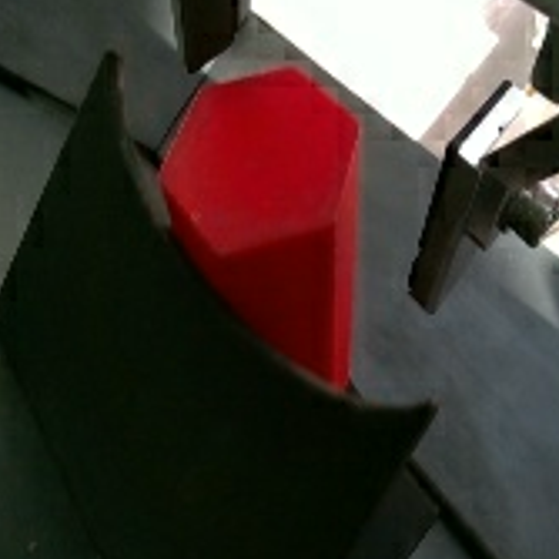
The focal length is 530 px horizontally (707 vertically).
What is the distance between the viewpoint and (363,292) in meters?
0.379

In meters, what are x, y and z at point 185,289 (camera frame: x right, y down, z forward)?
(-0.022, 0.002, 0.125)

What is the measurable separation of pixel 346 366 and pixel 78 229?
9.8 centimetres

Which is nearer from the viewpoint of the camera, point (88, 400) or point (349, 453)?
point (349, 453)

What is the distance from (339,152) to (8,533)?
100 mm

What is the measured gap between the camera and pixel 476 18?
563 mm

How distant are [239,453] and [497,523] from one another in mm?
239

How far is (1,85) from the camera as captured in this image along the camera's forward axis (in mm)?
338

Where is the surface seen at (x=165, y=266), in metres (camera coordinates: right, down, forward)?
(-0.028, -0.003, 0.129)

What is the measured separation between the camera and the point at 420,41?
59.5cm

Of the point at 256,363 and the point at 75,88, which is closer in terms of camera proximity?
the point at 256,363

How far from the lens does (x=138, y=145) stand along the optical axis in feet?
1.442

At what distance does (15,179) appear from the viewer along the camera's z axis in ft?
0.821

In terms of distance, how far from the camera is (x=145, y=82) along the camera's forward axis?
44.6 centimetres

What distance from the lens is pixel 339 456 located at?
0.334 ft

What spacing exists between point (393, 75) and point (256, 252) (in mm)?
536

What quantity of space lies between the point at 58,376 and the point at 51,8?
0.296 m

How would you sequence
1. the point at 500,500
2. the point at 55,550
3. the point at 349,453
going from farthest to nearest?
the point at 500,500
the point at 55,550
the point at 349,453

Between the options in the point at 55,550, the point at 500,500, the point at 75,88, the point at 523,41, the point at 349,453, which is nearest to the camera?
the point at 349,453

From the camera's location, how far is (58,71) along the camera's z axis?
1.216 feet

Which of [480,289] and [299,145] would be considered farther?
[480,289]

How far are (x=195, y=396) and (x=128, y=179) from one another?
0.050 metres

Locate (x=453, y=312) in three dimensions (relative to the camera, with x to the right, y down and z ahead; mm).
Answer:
(123, 18, 374)
